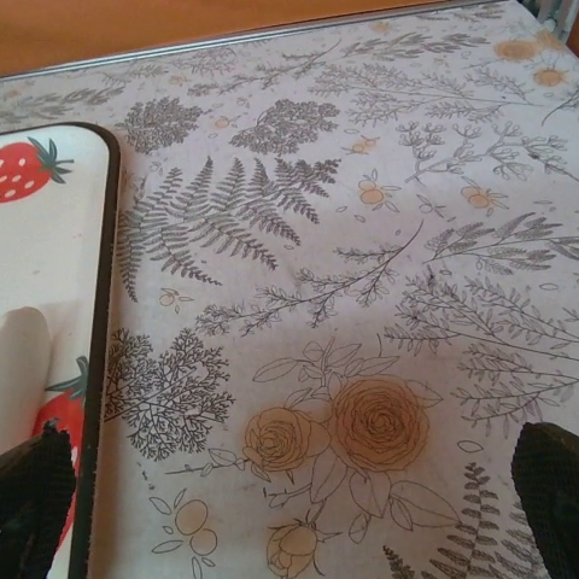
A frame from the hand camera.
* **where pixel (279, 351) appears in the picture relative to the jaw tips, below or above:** Above.
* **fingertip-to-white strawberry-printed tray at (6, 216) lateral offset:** Left by 0.166 meters.
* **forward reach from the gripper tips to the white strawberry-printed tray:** 0.193 meters.
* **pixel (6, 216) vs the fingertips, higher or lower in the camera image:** Higher.
